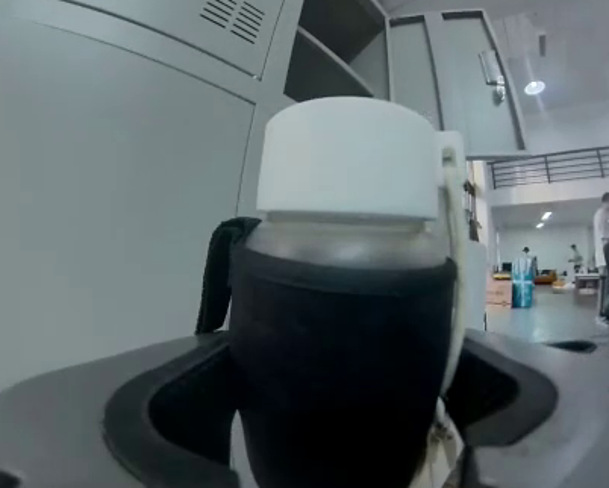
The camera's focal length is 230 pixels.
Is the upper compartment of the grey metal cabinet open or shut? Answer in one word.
Open
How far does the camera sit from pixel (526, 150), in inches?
I'd say 10.3 inches.
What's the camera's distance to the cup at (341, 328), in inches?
It's about 2.9 inches away.
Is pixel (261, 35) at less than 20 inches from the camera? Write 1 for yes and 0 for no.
1
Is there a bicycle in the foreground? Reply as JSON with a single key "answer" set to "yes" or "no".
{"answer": "no"}
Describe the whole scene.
A bottle with a white lid and a black sleeve is right in front of the camera, between the dark parts of a gripper. Behind it stands a tall grey metal cabinet. On the right, a large bright indoor space with a railing on an upper level opens out, with a few people in it.
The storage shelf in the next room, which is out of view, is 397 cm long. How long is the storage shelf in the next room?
The storage shelf in the next room is 397 cm long.
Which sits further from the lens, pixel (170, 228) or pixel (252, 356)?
Pixel (170, 228) is further.
